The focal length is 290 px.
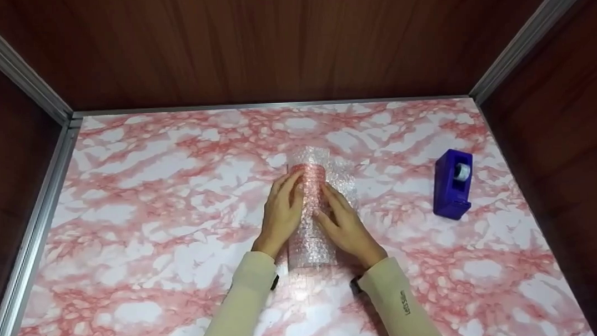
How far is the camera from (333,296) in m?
0.60

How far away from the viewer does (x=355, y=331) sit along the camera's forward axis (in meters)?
0.57

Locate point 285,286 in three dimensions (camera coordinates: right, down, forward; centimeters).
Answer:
(-2.6, 24.1, 60.4)

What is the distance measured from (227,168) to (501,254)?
0.66m

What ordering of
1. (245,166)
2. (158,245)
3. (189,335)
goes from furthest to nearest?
1. (245,166)
2. (158,245)
3. (189,335)

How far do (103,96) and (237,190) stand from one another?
0.46 meters

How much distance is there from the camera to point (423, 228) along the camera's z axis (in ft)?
2.21

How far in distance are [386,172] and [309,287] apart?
13.25 inches

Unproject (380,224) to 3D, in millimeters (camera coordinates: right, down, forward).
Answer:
(189, 129, 676)

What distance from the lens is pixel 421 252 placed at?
65.0 centimetres

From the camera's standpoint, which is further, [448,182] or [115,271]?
[448,182]

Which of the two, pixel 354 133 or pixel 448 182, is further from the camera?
pixel 354 133

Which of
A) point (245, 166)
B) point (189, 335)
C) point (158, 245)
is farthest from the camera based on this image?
point (245, 166)

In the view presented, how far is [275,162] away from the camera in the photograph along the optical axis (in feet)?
2.40

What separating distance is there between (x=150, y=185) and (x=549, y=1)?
993mm

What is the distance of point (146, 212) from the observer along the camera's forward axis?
65.4 cm

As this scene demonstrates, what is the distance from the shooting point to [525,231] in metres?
0.69

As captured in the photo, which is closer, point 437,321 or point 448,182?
point 437,321

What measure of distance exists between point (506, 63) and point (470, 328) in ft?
2.19

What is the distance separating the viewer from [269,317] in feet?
1.88

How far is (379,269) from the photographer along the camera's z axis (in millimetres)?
520

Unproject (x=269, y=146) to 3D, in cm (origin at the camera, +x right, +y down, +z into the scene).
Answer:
(-7.6, -5.5, 75.5)

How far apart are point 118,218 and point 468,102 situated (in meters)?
0.98
